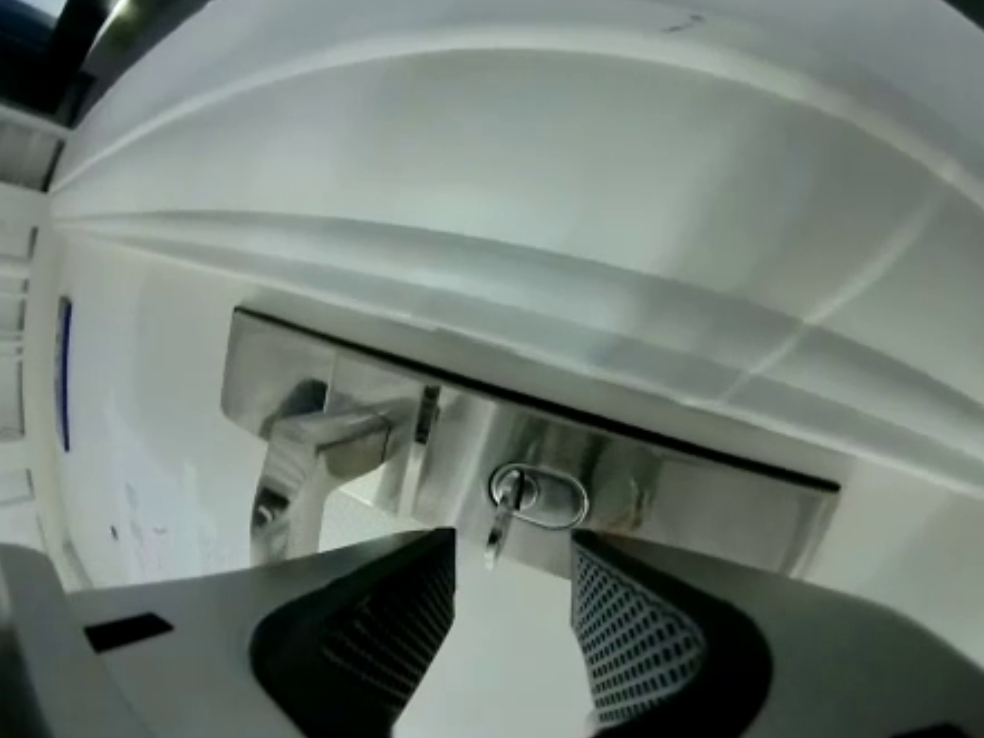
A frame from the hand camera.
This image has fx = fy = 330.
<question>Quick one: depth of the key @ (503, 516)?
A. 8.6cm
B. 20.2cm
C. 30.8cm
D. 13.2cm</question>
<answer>D.</answer>
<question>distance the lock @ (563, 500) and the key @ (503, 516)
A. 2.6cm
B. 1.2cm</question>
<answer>A.</answer>
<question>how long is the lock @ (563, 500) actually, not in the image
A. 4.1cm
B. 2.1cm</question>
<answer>A.</answer>
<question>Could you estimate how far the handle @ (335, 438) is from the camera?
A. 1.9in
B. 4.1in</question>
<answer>B.</answer>
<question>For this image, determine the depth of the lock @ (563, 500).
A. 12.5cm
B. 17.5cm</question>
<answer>A.</answer>
